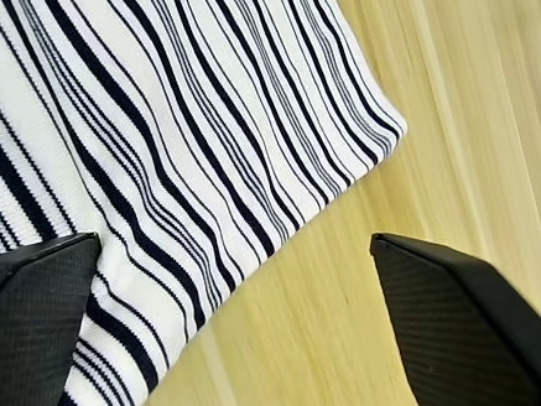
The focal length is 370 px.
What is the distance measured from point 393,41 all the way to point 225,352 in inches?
8.87

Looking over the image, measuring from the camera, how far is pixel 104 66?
12.7cm

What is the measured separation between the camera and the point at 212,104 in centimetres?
16.0

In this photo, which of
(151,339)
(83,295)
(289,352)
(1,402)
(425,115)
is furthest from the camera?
(425,115)

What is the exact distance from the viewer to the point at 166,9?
0.497 ft

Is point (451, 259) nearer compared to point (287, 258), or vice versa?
point (451, 259)

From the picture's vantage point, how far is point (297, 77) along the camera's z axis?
0.198 metres

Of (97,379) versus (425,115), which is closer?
(97,379)

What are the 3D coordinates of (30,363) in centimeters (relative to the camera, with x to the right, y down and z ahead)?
(-4.4, 3.0, 6.5)

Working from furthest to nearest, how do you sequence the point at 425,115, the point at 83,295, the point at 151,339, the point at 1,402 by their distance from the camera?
1. the point at 425,115
2. the point at 151,339
3. the point at 83,295
4. the point at 1,402

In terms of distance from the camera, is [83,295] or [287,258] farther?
[287,258]

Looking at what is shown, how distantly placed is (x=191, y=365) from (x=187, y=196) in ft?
0.201

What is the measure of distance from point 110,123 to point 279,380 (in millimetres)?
123

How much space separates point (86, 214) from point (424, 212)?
8.26 inches

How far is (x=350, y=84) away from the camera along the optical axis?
0.222 meters

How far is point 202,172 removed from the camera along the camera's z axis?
150 mm

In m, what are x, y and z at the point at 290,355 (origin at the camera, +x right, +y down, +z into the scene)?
(0.009, 0.067, 0.164)

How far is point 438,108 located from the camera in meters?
0.288

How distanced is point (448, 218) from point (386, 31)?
0.133 m

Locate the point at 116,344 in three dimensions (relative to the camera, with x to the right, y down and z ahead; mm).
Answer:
(-44, 41, 104)

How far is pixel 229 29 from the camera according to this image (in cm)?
17.5

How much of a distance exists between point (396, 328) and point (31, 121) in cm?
11.3

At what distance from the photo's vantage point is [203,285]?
5.38 inches
